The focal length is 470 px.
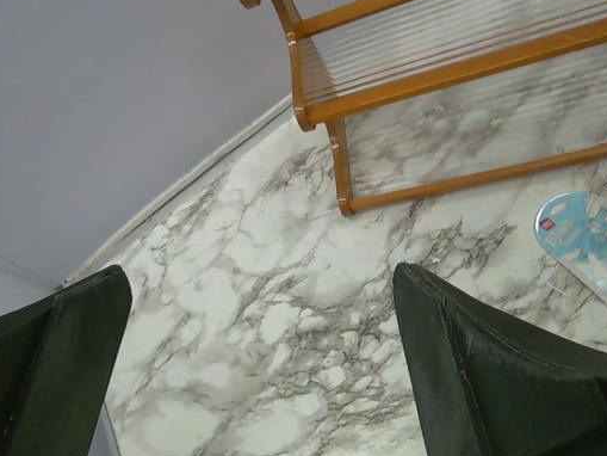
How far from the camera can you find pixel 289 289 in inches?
23.16

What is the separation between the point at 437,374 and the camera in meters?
0.113

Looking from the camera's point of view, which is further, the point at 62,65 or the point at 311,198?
the point at 311,198

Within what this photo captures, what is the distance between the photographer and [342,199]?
22.10 inches

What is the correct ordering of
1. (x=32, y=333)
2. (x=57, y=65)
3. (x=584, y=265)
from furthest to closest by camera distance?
(x=57, y=65) → (x=584, y=265) → (x=32, y=333)

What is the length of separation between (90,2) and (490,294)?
1.731ft

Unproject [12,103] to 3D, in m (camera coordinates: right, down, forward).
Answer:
(-0.336, -0.144, 0.518)

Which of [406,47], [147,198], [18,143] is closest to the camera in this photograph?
[18,143]

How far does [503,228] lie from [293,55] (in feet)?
0.970

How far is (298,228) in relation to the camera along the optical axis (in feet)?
2.025

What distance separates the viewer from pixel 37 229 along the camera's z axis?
2.180ft

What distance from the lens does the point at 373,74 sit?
0.635 m

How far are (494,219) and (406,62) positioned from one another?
0.845ft

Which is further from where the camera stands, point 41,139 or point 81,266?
point 81,266

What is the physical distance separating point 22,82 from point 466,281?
1.778 feet

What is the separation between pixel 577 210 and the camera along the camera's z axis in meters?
0.497

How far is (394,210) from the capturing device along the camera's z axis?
57.7cm

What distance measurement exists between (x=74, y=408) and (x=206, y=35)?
0.555 m

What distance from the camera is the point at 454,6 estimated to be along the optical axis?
2.144 ft

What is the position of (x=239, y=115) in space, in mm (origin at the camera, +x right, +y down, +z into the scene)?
(-98, -170, 700)

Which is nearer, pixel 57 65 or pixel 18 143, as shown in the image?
pixel 57 65

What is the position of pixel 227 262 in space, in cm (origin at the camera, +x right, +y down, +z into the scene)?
(-10.5, 4.6, 63.9)

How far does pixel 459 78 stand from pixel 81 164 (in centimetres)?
48.9
